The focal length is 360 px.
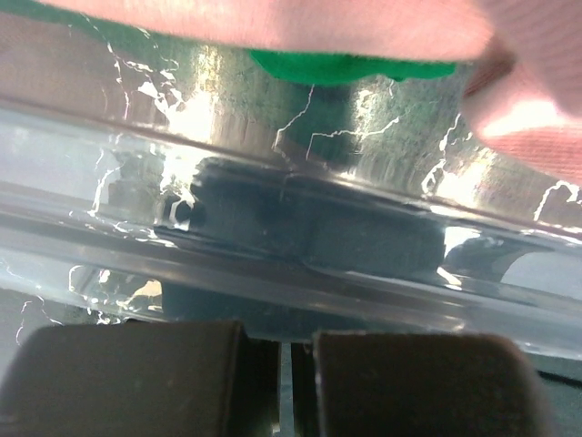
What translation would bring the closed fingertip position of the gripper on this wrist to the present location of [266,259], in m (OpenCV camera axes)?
(-0.010, -0.002, 0.016)

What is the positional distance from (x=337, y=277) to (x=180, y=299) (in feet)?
0.271

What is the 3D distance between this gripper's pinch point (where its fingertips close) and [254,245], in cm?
2.1

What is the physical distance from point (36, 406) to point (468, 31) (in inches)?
2.60

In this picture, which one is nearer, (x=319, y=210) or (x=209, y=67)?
(x=209, y=67)

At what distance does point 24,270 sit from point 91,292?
34 mm

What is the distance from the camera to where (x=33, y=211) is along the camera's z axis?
0.156m

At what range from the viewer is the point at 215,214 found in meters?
0.152

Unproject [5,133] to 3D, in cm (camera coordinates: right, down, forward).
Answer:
(-11.1, -3.4, 13.5)

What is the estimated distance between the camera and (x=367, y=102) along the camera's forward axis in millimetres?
123

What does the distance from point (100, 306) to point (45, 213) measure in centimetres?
6.2

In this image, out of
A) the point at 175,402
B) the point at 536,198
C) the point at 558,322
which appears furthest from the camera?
the point at 558,322

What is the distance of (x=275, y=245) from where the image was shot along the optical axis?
0.526 ft

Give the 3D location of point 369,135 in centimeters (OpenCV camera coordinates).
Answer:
(2.8, -3.2, 13.0)

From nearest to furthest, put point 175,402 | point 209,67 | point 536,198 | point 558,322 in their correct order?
point 175,402 < point 209,67 < point 536,198 < point 558,322

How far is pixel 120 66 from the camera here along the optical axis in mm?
119

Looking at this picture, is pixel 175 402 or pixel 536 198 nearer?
pixel 175 402

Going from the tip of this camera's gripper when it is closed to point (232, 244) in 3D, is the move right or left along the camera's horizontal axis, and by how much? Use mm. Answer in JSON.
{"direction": "left", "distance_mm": 25}

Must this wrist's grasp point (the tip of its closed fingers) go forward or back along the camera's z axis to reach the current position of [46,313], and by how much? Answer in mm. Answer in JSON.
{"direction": "forward", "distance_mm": 48}

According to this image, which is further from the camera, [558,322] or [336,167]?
[558,322]

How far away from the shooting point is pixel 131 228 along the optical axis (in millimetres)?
159

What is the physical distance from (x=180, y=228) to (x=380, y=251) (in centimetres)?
8.9

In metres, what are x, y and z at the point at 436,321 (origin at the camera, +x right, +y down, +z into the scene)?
(0.066, 0.046, 0.161)

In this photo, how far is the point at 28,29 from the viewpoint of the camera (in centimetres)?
11.4

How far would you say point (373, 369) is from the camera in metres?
0.032

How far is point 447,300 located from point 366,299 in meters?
0.039

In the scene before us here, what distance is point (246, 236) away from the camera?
158 mm
